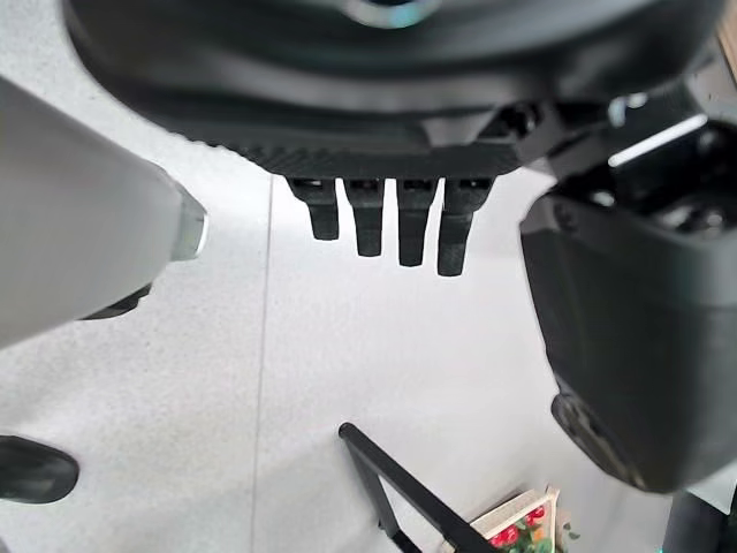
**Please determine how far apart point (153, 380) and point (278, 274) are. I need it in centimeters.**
The distance is about 22.1cm.

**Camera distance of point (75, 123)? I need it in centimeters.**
Estimated at 13.9cm.

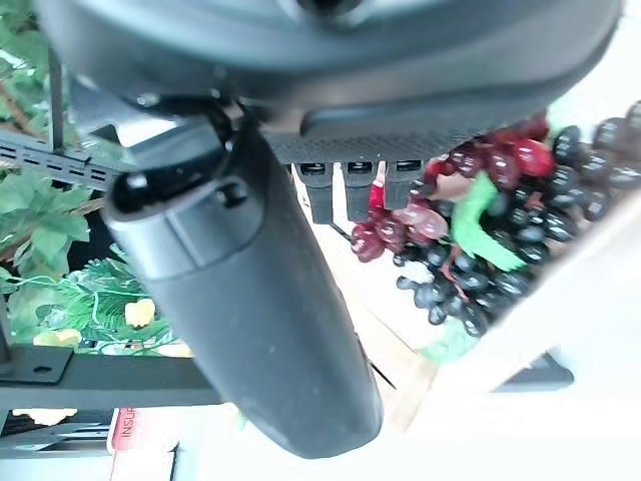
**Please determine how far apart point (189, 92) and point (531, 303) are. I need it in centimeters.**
The distance is about 20.5cm.

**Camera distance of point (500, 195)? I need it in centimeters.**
Estimated at 18.5cm.

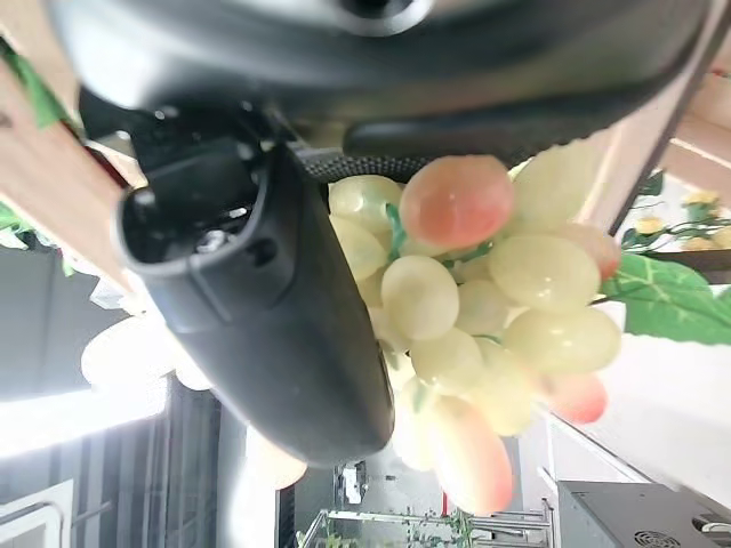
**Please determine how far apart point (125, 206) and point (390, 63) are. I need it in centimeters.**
The distance is about 4.5cm.

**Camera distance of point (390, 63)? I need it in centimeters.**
Estimated at 4.4cm.

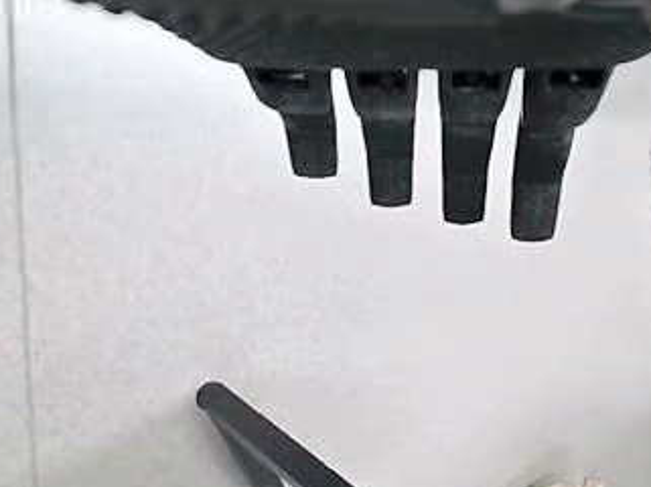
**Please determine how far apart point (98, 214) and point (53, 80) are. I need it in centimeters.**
The distance is about 12.0cm.

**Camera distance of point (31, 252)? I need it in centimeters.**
Estimated at 58.4cm.

